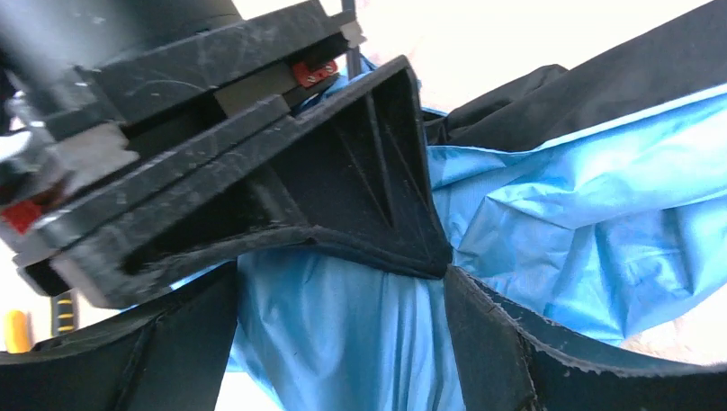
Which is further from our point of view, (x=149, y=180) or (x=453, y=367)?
(x=453, y=367)

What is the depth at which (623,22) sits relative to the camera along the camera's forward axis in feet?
0.521

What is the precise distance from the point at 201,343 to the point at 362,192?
0.063 meters

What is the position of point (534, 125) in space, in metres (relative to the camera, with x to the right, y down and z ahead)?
(0.063, -0.029, 0.142)

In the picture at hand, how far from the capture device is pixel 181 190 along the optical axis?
0.068m

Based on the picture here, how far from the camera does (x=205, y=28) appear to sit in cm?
8.8

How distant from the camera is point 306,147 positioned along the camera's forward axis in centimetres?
9.8

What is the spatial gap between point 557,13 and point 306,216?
0.156 metres

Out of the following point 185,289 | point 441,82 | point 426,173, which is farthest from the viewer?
point 441,82

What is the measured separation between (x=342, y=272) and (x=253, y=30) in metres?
0.084

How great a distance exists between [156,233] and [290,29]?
0.199ft

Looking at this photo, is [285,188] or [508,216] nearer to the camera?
[285,188]

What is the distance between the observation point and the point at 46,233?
62 mm

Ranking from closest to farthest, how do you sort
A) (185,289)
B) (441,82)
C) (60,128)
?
(60,128), (185,289), (441,82)

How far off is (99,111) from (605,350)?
0.104 m

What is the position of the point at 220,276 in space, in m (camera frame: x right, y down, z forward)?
(-0.047, 0.024, 0.128)

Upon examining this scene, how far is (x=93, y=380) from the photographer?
0.215 feet

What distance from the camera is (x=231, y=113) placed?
0.085 m

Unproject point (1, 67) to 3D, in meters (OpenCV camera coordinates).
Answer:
(-0.082, -0.032, 0.088)

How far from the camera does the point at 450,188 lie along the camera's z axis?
0.154m

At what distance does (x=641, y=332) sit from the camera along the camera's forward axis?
0.135 m

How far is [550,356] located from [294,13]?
98 mm
